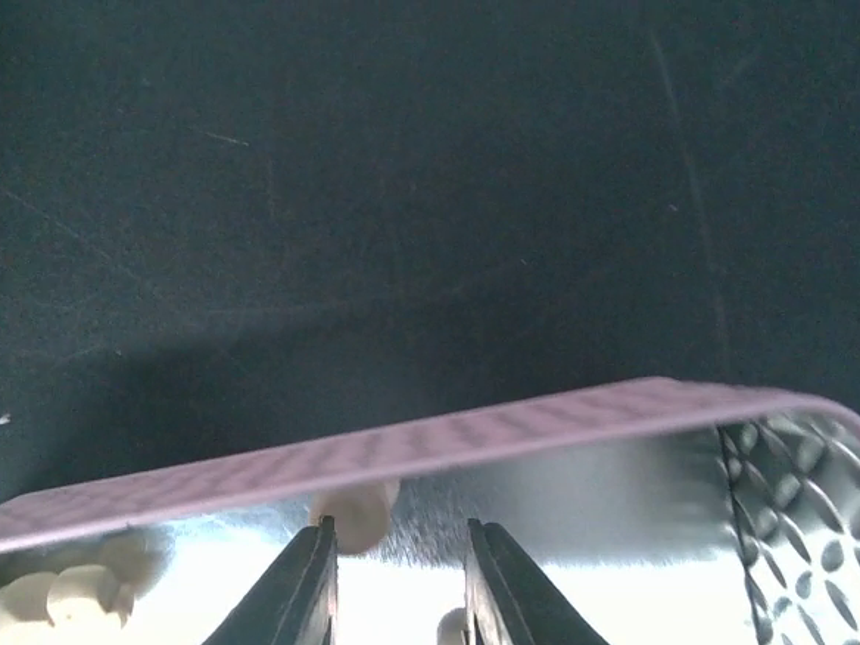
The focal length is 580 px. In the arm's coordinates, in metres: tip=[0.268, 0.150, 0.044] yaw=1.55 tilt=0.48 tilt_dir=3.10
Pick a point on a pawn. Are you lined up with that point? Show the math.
Pawn: pixel (47, 614)
Spot straight below the gripper: (399, 507)
Offset right in the image ≈ -0.072 m
Offset up in the image ≈ -0.017 m
Image right, in the arm's axes = (cos(yaw), sin(yaw)) = (cos(1.55), sin(1.55)) = (0.021, 1.000)
Image up, in the arm's axes = (-sin(yaw), cos(yaw)) = (-1.000, 0.021)
Move = offset right · image right + offset up · image up = -0.072 · (0.021, 1.000) + (-0.017) · (-1.000, 0.021) = (0.015, -0.072) m
Goal = tip + move = (0.268, 0.150) + (0.015, -0.072) = (0.283, 0.078) m
Distance to move = √(0.015² + (-0.072)²) = 0.074 m
Lined up (within 0.02 m)? 0.074 ≥ 0.02, so no
